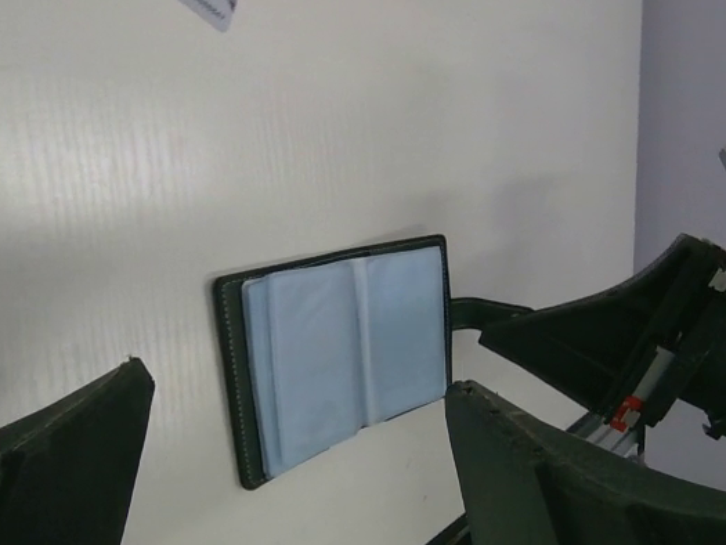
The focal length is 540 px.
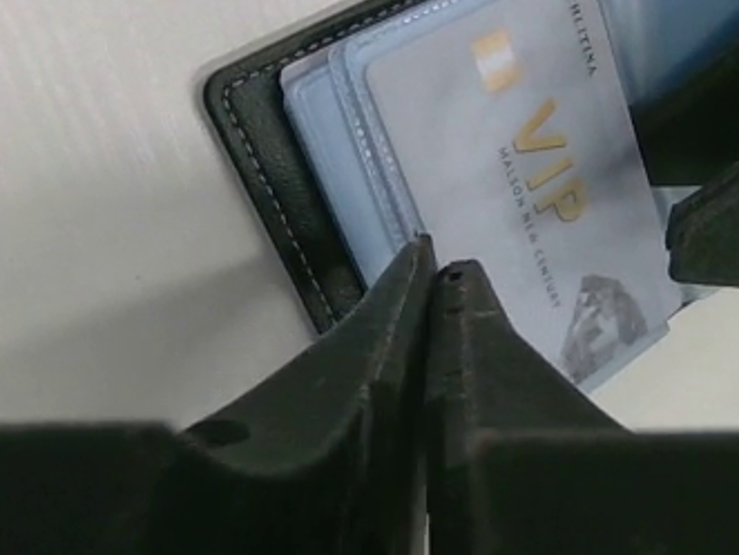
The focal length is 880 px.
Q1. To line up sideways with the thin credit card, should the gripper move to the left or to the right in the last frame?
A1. Right

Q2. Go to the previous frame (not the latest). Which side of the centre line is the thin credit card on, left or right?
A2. Left

